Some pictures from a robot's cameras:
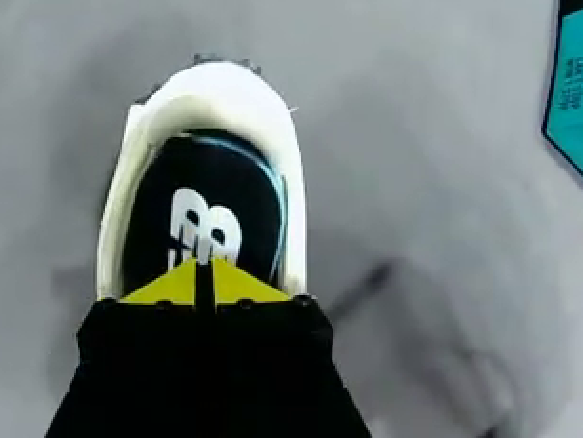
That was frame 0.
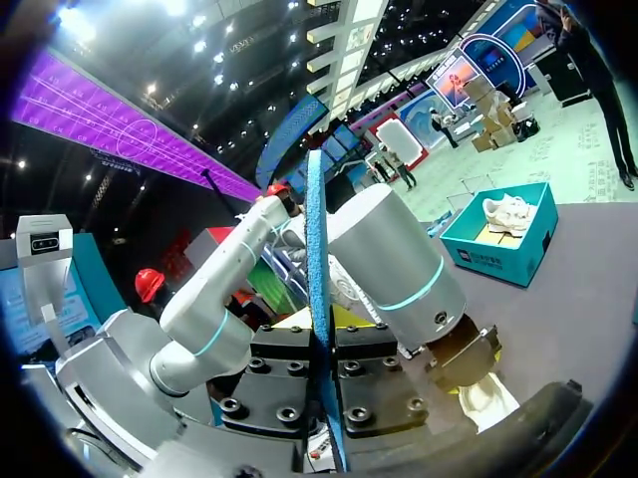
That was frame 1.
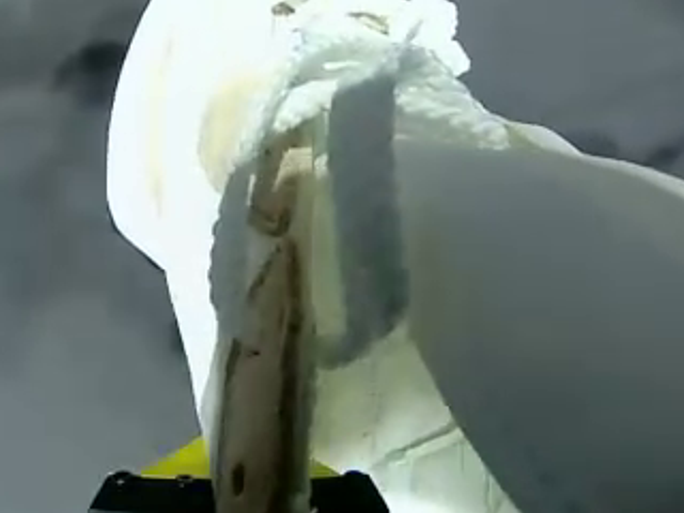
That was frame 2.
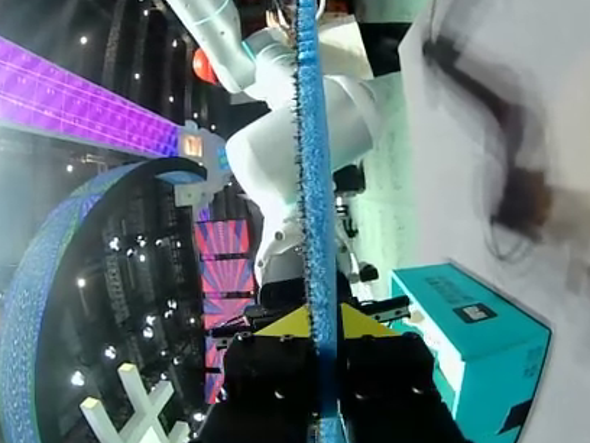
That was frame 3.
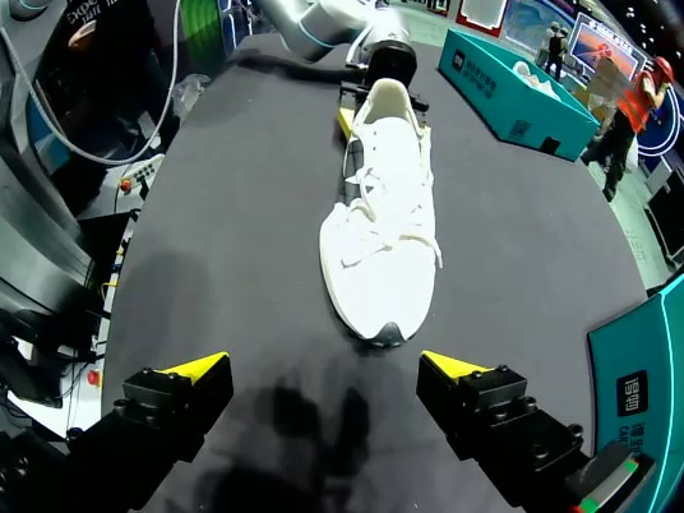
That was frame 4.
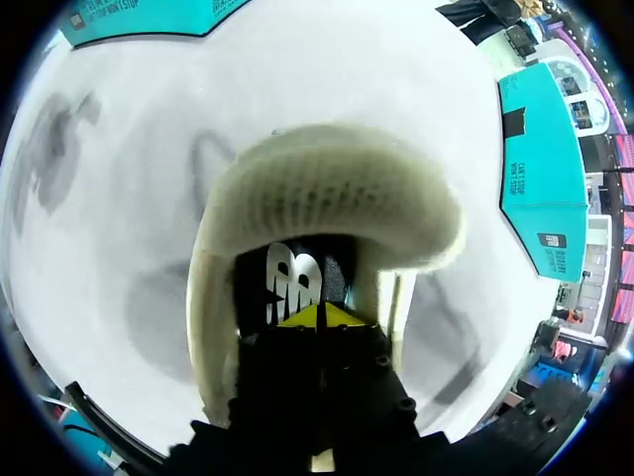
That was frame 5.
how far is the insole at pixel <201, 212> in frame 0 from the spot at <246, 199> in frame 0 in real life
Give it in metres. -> 0.019
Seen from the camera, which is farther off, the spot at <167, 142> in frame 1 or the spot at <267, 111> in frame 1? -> spot at <267, 111> in frame 1
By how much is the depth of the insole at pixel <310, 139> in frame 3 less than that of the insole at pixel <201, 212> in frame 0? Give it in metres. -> 0.072
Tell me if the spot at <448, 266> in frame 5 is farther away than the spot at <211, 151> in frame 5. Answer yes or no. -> Yes
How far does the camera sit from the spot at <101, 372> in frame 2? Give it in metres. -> 0.203
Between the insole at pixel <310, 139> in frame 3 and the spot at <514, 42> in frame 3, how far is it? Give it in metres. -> 0.416
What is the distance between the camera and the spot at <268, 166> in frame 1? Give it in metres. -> 8.136
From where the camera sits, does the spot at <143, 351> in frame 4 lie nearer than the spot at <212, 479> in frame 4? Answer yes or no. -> No
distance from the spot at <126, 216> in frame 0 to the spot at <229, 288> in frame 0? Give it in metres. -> 0.072
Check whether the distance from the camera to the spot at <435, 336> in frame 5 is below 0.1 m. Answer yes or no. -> No
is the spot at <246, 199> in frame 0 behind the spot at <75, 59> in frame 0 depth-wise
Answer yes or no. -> No
